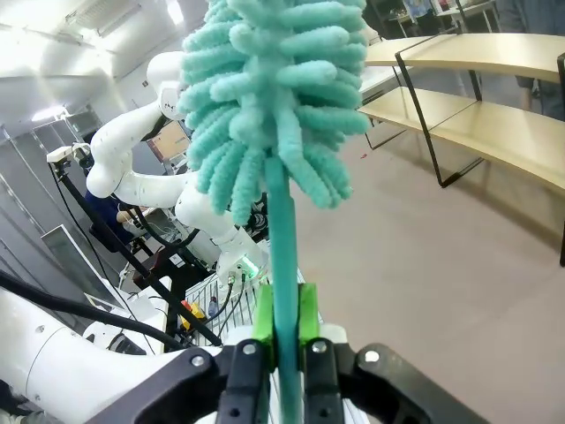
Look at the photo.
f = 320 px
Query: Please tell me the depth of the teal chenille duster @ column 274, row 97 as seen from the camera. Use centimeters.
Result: About 9.7 centimetres.
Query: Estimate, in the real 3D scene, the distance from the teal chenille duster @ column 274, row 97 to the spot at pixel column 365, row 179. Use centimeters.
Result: 91.7 centimetres
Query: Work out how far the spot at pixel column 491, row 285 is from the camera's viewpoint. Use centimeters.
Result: Looks like 47.4 centimetres.
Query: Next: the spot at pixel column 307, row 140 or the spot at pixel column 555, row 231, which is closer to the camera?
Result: Going with the spot at pixel column 307, row 140.
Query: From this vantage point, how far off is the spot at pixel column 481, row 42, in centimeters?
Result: Depth: 45.6 centimetres.
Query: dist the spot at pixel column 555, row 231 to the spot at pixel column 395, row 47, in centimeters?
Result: Just about 59.9 centimetres.
